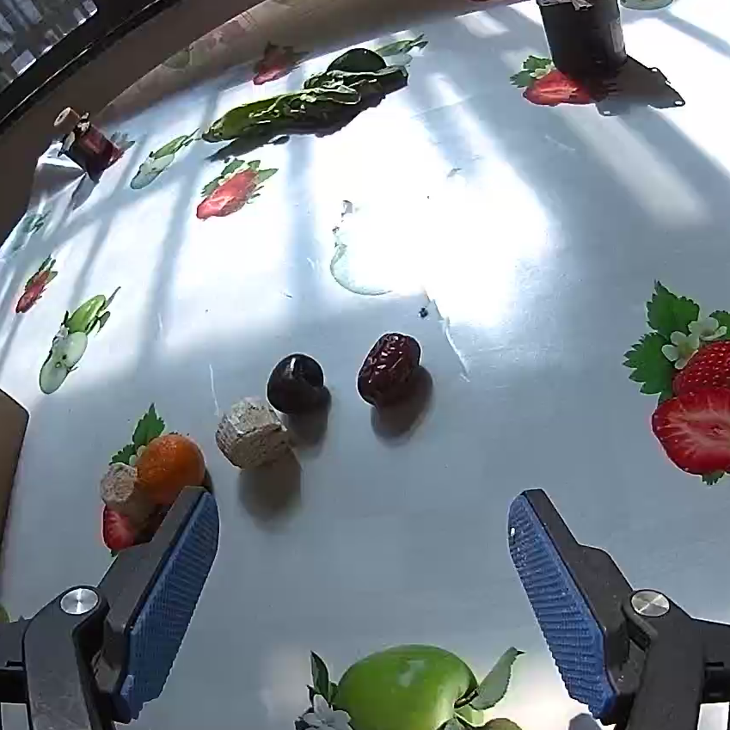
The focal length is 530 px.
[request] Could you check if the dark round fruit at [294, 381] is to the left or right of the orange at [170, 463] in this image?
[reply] Right.
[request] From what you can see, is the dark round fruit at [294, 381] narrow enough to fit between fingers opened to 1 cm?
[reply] No.
